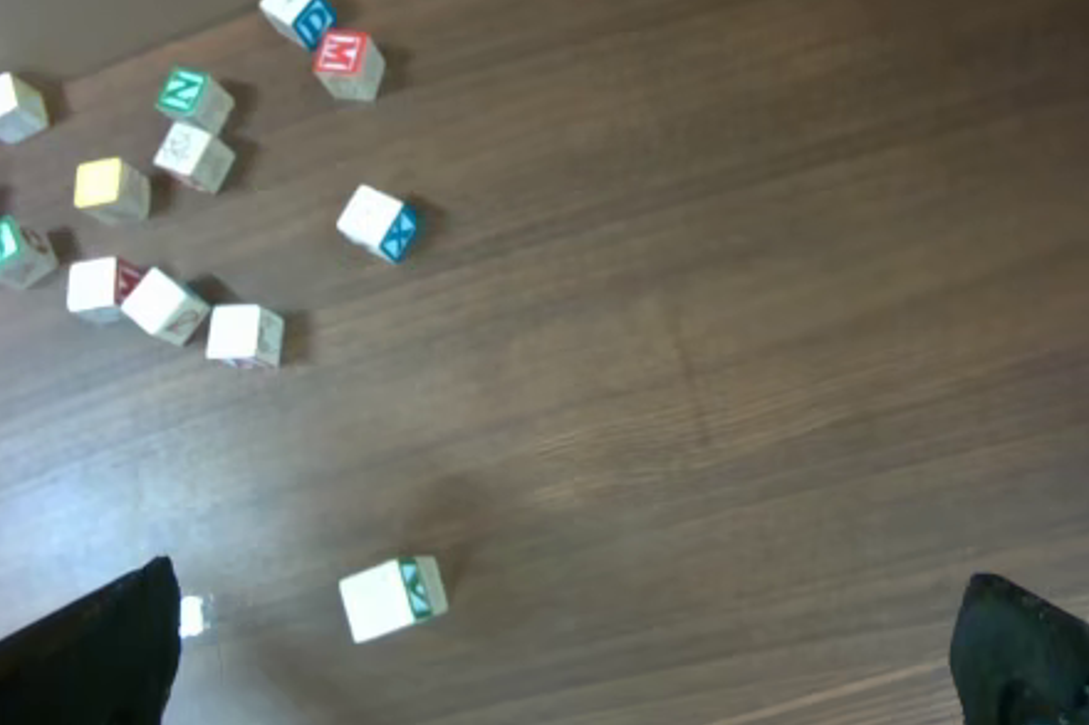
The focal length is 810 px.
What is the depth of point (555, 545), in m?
0.422
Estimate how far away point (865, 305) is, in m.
0.433
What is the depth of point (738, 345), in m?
0.437
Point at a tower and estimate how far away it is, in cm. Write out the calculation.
Location: (392, 600)
Edges: (381, 562), (404, 627)
Span in pixels = sqrt((404 - 381)**2 + (627 - 562)**2) = 69 px
Real span ~ 3.1 cm
Distance from the camera = focal length * real span / span in pixels = 810 * 3.1 / 69 = 36.4 cm
